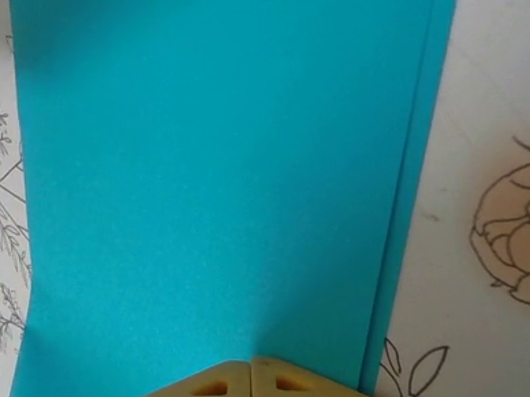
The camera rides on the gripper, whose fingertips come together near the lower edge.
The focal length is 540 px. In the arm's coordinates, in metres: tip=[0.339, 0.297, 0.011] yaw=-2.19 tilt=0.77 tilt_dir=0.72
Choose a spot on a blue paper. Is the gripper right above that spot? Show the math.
Blue paper: at (220, 21)
Spot straight below the gripper: (257, 383)
Error right in the picture ~ -0.005 m
Error up in the picture ~ 0.060 m
Picture right, in the arm's axes = (cos(yaw), sin(yaw)) = (cos(-2.19), sin(-2.19)) = (-0.580, -0.814)
Picture up, in the arm's axes = (-sin(yaw), cos(yaw)) = (0.814, -0.580)
Move = error right * picture right + error up * picture up = -0.005 * (-0.580, -0.814) + 0.060 * (0.814, -0.580) = (0.052, -0.031) m
Target = tip + move = (0.339, 0.297) + (0.052, -0.031) = (0.391, 0.266) m
Distance to move = sqrt(0.052**2 + (-0.031)**2) = 0.061 m
Lined up (within 0.02 m)? 0.061 >= 0.02, so no
